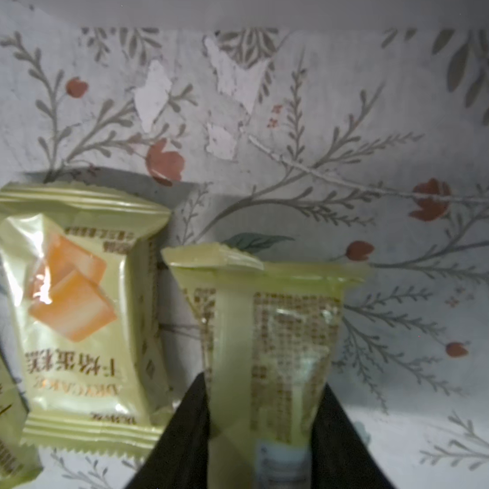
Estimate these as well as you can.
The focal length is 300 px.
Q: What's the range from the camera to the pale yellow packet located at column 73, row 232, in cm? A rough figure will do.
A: 8 centimetres
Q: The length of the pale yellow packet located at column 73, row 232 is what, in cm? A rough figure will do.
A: 9 centimetres
